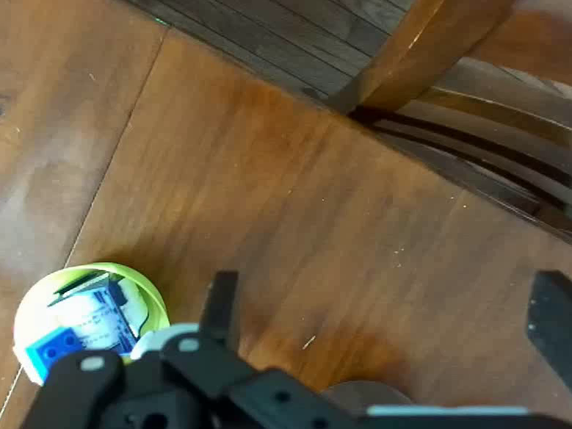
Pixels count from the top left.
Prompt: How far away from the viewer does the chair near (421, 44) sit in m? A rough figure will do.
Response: 0.42 metres.

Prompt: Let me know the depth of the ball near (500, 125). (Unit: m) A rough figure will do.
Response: Can't see any ball.

